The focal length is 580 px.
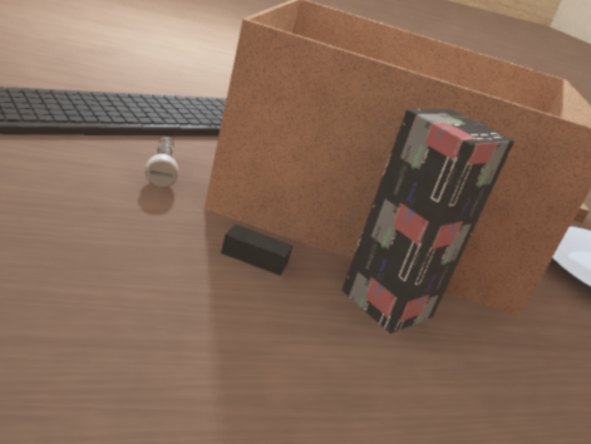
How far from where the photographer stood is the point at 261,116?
620mm

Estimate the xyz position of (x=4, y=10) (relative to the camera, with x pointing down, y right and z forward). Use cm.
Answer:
(-42.5, -58.5, 117.6)

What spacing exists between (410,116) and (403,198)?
0.243 ft

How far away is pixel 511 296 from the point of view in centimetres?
64.6

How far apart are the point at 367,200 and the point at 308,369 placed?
21.6 cm

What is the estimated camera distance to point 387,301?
56.2 cm

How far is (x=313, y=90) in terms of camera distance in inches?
23.49

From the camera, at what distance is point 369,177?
0.623 m

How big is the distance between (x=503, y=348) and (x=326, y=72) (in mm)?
332

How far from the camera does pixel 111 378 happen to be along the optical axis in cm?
43.1

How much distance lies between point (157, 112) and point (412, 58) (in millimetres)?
375

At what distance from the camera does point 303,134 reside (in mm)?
619

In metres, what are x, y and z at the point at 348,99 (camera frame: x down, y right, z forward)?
(-0.124, 0.054, 0.593)

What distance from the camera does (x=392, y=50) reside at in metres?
0.809
